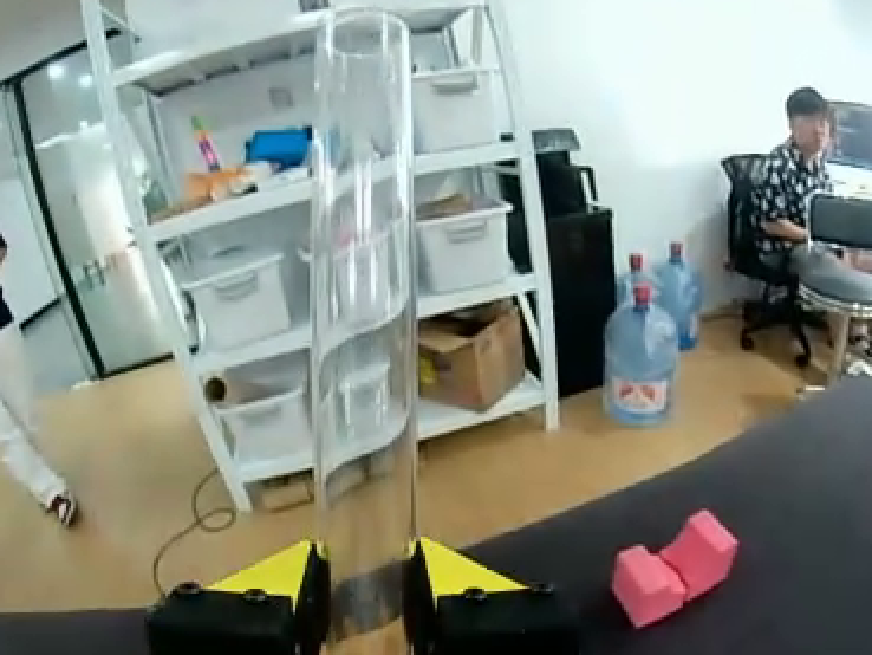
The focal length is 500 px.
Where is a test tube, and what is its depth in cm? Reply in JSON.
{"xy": [360, 209], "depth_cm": 9.2}
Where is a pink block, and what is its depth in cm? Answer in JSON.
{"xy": [651, 592], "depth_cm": 25.3}
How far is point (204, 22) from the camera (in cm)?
141.6
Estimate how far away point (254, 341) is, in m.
1.452
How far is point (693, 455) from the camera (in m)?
1.424
